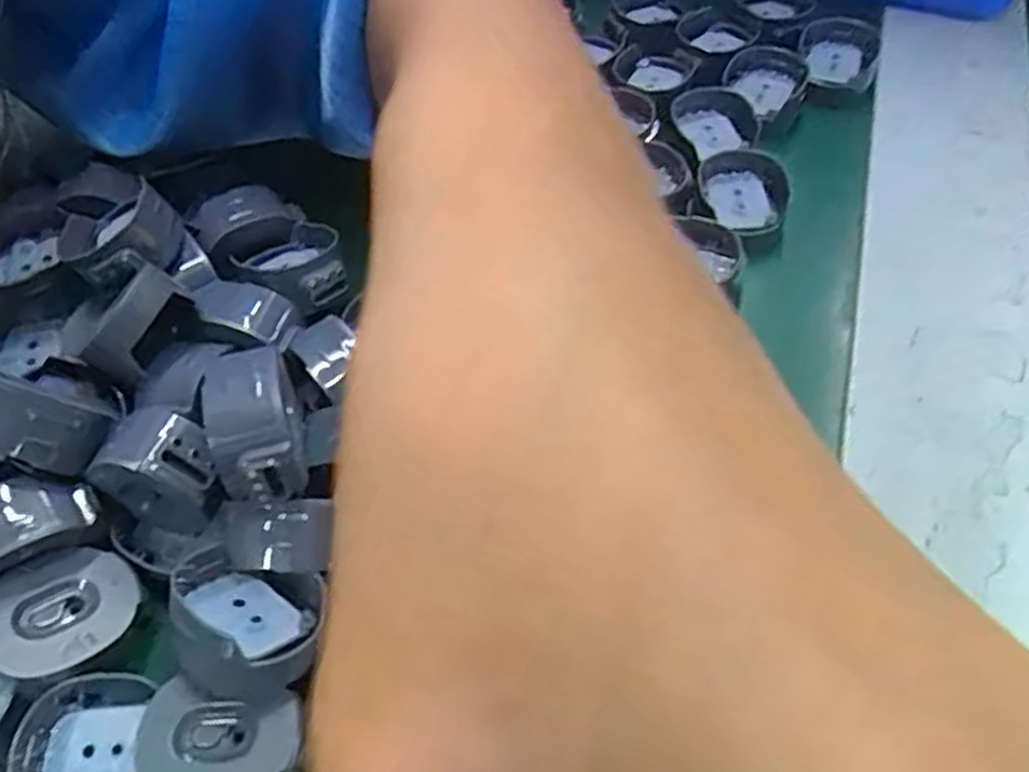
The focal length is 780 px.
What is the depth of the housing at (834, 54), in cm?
25.3
